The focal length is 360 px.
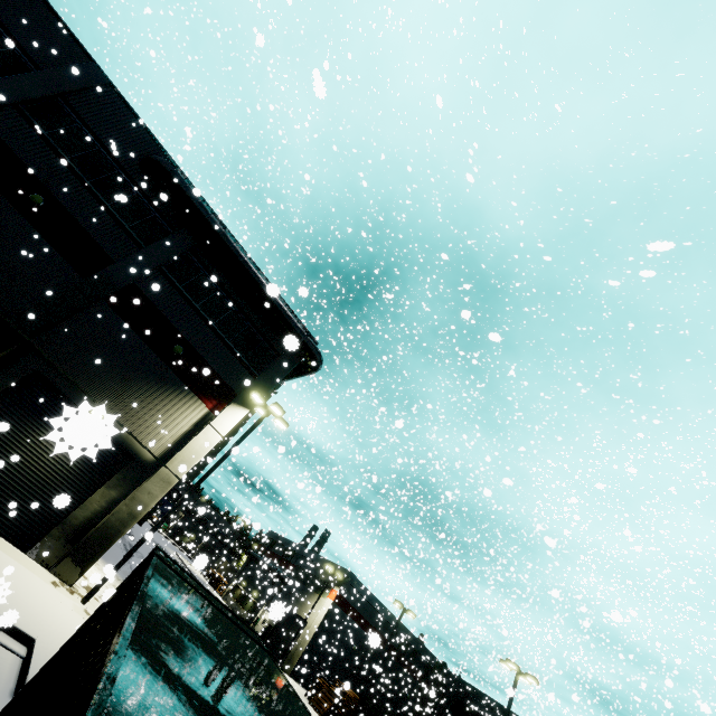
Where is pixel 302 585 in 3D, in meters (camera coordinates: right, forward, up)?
(-6.90, 44.62, -28.38)

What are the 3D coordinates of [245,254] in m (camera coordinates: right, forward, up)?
(-6.18, 19.67, 5.69)

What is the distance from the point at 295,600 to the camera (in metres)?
43.3

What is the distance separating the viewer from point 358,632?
41.1m

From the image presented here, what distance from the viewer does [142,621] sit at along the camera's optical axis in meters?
1.91

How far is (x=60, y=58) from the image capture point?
16.0 m

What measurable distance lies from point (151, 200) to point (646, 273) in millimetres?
19989

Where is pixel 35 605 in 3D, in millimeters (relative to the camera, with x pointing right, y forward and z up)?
(-9171, 10172, -7041)

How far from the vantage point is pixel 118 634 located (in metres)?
1.57

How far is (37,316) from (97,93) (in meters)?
11.1

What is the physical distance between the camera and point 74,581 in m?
13.3

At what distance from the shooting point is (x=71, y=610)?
1165cm

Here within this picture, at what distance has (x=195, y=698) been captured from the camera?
1.55 metres

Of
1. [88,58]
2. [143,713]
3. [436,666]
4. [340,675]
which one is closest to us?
[143,713]

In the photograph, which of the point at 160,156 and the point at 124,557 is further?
the point at 160,156

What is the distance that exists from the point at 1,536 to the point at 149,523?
233 feet

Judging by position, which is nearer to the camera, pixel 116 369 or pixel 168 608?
pixel 168 608

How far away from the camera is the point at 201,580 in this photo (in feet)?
171

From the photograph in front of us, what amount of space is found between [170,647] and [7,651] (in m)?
10.8

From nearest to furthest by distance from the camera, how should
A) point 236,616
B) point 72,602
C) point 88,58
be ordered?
point 236,616, point 72,602, point 88,58

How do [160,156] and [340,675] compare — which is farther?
[340,675]

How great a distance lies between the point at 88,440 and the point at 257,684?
269 centimetres

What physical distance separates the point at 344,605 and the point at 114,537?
34582mm
